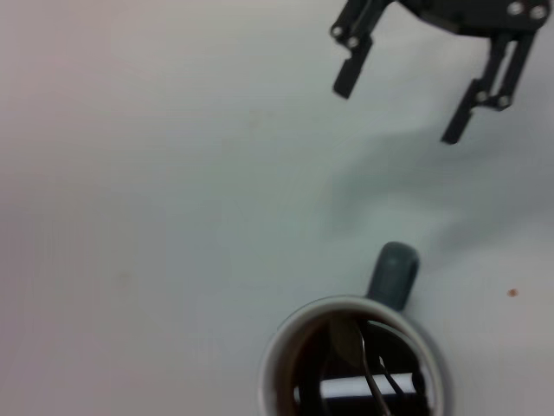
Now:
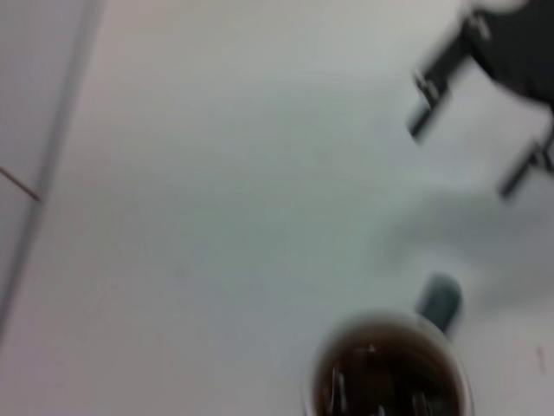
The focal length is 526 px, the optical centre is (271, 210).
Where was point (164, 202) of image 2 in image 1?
[89, 202]
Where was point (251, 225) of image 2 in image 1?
[188, 210]
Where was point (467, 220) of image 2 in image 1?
[415, 160]
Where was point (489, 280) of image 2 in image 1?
[448, 222]
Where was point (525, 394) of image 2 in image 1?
[503, 339]
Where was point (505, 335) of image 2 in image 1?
[474, 279]
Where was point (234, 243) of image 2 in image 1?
[173, 234]
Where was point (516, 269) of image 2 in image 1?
[474, 205]
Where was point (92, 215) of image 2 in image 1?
[14, 232]
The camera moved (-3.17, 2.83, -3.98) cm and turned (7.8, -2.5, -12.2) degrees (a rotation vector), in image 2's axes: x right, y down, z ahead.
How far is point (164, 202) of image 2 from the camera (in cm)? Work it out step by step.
In image 1: (89, 202)
Lens distortion: small
Corrected for the turn = (89, 202) rotated by (-7.8, 2.5, 12.2) degrees = (112, 237)
Disparity in x = 112 - 164 = -52 px
Pixels from centre = 112 - 271 = -159 px
Depth = (focal length * move right - pixels from centre * move ahead) / disparity = (526 * (-3.17) - (-159) * (-3.98)) / (-52) = (-1667.42 - 632.82) / (-52) = -2300.24 / (-52) = 44.2 cm
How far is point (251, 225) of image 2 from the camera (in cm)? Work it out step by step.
In image 1: (188, 210)
Lens distortion: small
Corrected for the turn = (188, 210) rotated by (-7.8, 2.5, 12.2) degrees = (205, 266)
Disparity in x = 205 - 251 = -46 px
Pixels from centre = 205 - 271 = -66 px
Depth = (focal length * move right - pixels from centre * move ahead) / disparity = (526 * (-3.17) - (-66) * (-3.98)) / (-46) = (-1667.42 - 262.68) / (-46) = -1930.1 / (-46) = 42.0 cm
